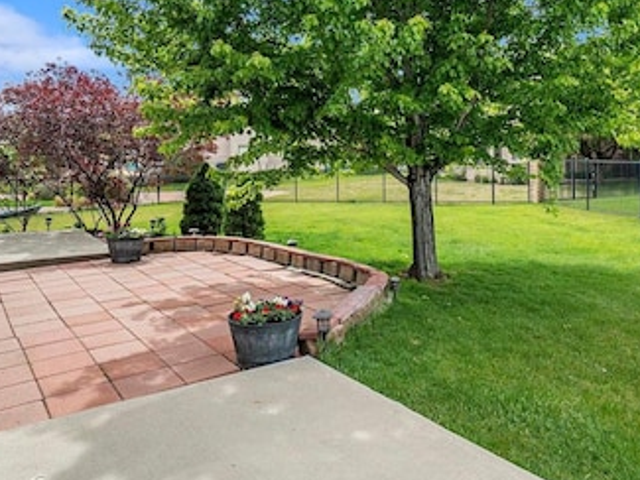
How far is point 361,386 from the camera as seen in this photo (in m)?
4.06

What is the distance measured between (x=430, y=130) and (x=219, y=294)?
10.0 feet

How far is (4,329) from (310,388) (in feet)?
11.2

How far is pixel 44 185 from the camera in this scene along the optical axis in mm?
11737

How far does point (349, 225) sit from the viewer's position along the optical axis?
1311 centimetres

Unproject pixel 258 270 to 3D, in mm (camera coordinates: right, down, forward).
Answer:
(-771, 383, 8158)

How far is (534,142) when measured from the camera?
6280mm

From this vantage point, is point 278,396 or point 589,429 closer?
point 589,429

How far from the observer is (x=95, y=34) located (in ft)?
28.8

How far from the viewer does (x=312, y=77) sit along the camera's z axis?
6.22 m

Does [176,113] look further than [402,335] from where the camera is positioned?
Yes

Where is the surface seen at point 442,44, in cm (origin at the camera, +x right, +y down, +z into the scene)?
(129, -207, 577)

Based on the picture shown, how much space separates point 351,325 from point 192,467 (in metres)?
2.29

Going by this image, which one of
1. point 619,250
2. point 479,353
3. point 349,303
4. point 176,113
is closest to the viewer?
point 479,353

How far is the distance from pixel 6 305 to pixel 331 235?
5.93m

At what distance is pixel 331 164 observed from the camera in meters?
7.20

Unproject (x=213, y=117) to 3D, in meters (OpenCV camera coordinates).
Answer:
(-1.09, -1.32, 6.25)

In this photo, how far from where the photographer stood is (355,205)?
57.8ft

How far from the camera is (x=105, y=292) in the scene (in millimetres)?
7356

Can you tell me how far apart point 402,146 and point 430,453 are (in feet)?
12.2

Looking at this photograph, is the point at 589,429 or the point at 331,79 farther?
the point at 331,79

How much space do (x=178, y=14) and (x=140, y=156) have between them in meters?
5.36

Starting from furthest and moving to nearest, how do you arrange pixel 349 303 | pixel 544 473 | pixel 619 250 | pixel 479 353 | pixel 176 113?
pixel 619 250 > pixel 176 113 > pixel 349 303 > pixel 479 353 > pixel 544 473
